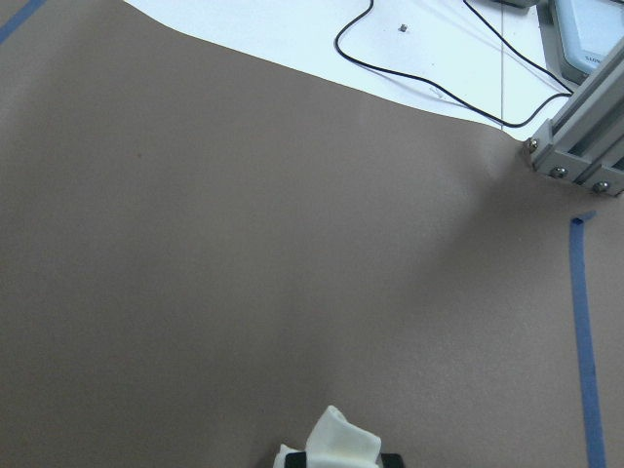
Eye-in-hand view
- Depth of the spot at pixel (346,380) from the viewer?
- Approximately 0.219 metres.
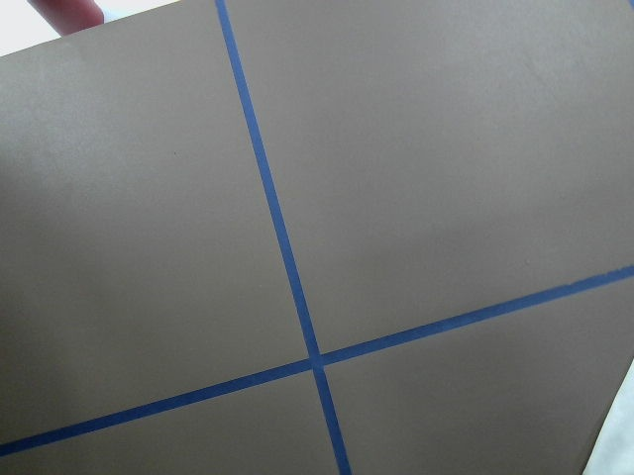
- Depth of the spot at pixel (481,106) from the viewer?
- Approximately 0.446 metres.
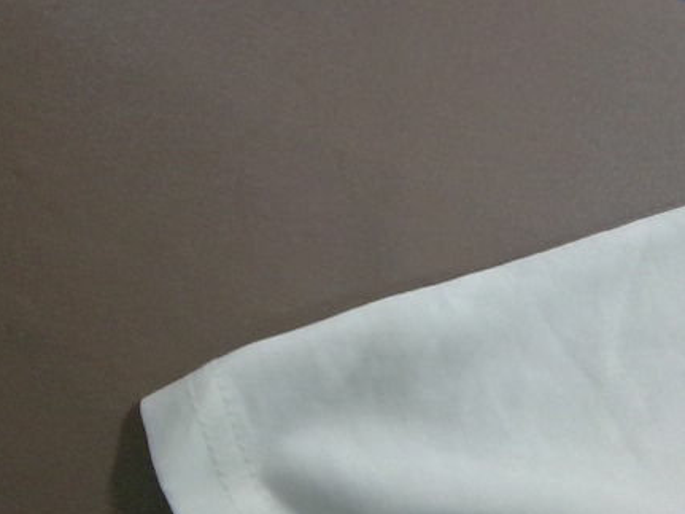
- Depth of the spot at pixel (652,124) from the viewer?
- Approximately 0.188 metres.
